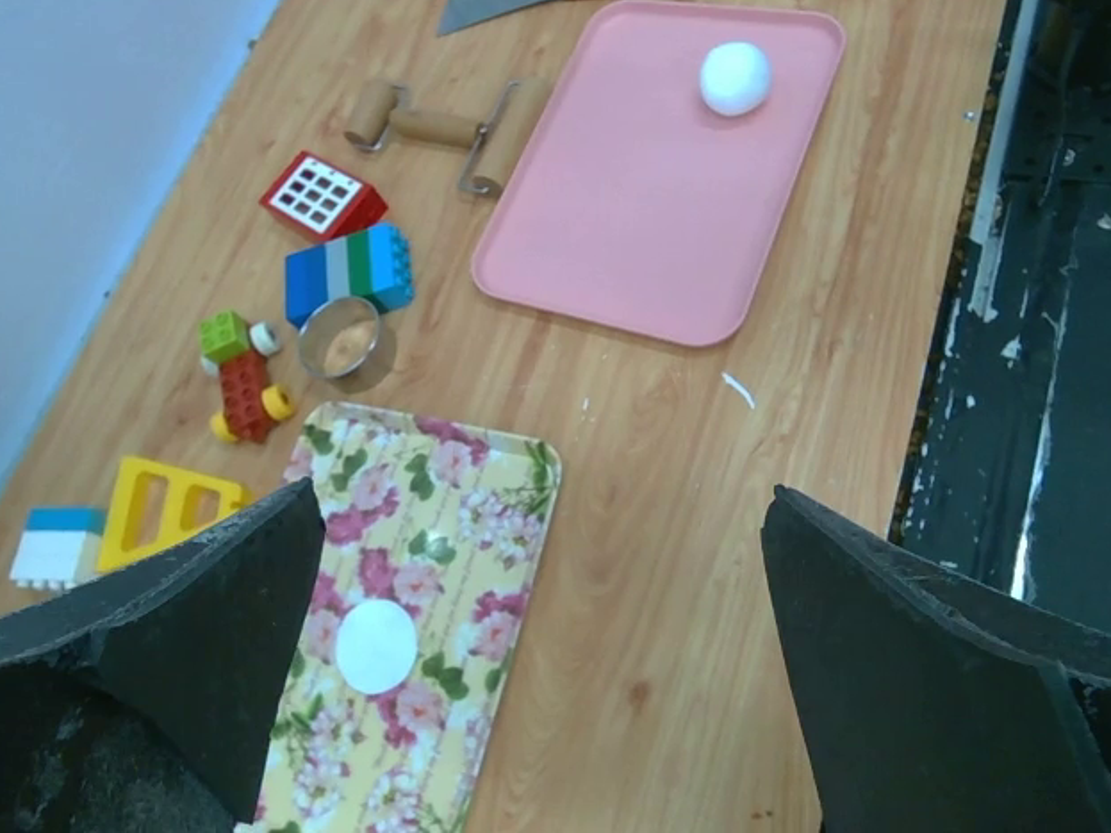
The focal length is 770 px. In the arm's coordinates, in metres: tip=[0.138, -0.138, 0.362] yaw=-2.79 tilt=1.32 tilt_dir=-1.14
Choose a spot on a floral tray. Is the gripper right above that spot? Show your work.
Floral tray: at (436, 489)
Spot straight below the gripper: (717, 670)
Error right in the image ≈ -0.187 m
Error up in the image ≈ 0.128 m
Image right, in the arm's axes = (cos(yaw), sin(yaw)) = (cos(-2.79), sin(-2.79)) = (-0.939, -0.344)
Image up, in the arm's axes = (-sin(yaw), cos(yaw)) = (0.344, -0.939)
Move = error right × image right + error up × image up = -0.187 × (-0.939, -0.344) + 0.128 × (0.344, -0.939) = (0.220, -0.056) m
New position = tip + move = (0.138, -0.138) + (0.220, -0.056) = (0.358, -0.194) m
Distance to move = √(0.220² + (-0.056)²) = 0.227 m
Lined up (within 0.02 m)? 0.227 ≥ 0.02, so no
